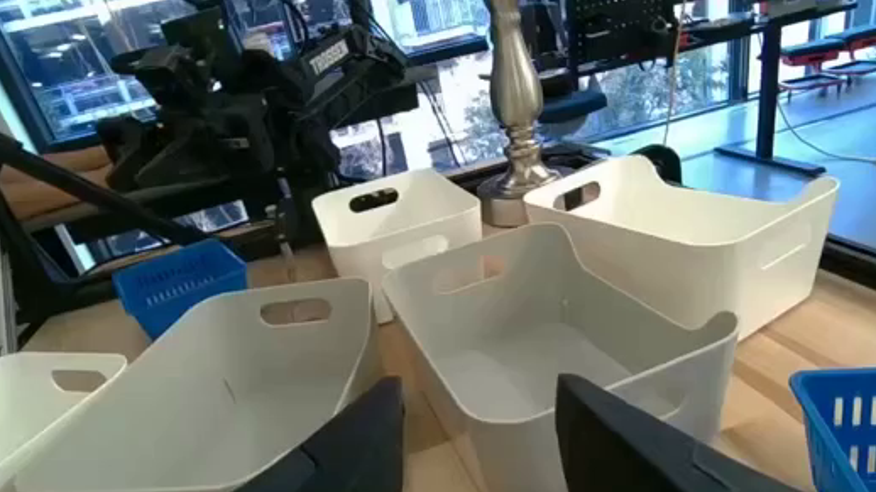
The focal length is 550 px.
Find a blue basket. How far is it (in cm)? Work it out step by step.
Position in the image: (164, 284)
Opposite edges: (128, 310), (231, 251)
Size in the image = sqrt((231 - 128)^2 + (310 - 251)^2) = 119 px
Actual size: about 11.1 cm
Depth = focal length * actual size / size in the image = 550 * 11.1 / 119 = 51.3 cm
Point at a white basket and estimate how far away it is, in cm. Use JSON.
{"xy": [711, 252], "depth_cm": 32.0}
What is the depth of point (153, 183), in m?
0.472
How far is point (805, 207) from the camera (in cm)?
34.2
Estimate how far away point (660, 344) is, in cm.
31.6
